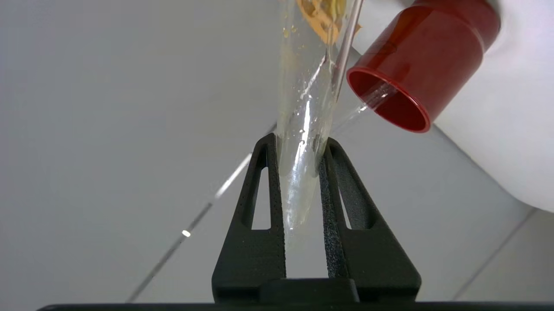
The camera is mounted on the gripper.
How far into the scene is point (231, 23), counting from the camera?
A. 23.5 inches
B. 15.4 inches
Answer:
B
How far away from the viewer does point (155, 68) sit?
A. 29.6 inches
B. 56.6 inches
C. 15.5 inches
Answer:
C
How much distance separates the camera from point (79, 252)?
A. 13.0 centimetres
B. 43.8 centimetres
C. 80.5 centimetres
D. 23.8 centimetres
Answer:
B
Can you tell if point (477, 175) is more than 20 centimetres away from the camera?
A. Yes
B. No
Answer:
A
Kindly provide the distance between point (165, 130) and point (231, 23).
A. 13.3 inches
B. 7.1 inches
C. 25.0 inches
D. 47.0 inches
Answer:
B
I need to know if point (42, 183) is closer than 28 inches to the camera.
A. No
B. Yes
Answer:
B
